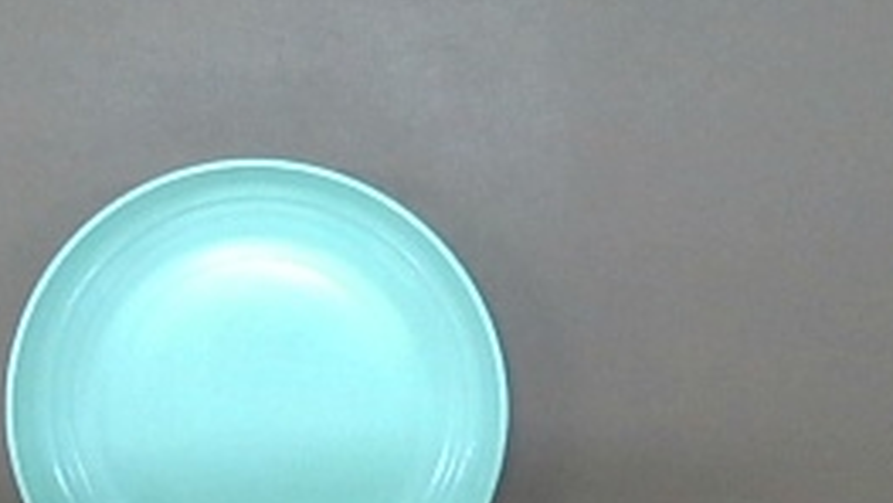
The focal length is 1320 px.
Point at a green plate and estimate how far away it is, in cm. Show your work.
Pixel: (259, 402)
Edge pixels: (8, 409), (507, 409)
Apparent size = 507 − 8 = 499 px
True size ≈ 19.6 cm
Depth = focal length × true size ÷ apparent size = 1320 × 19.6 ÷ 499 = 51.8 cm
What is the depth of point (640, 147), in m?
0.525
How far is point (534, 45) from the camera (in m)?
0.522
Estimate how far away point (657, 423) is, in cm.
53.7
